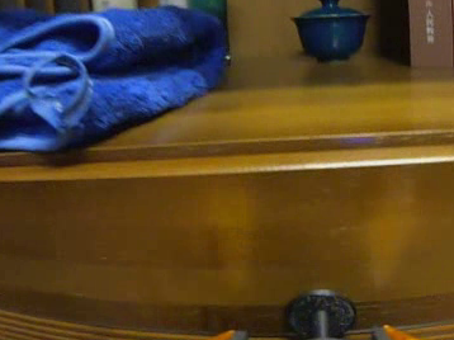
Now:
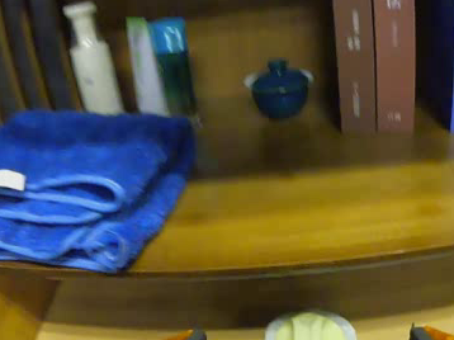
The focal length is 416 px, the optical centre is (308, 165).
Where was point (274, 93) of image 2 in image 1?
[324, 19]
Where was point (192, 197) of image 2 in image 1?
[213, 98]
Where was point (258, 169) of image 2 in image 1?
[307, 84]
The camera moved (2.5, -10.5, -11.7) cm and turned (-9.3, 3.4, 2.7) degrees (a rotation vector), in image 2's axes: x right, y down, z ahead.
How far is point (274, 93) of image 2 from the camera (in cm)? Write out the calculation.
Match in image 1: (324, 19)
Lens distortion: too large to triangulate
Estimated depth ≈ 42.8 cm
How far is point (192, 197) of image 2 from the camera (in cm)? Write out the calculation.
Match in image 1: (213, 98)
Lens distortion: too large to triangulate
Estimated depth ≈ 33.0 cm
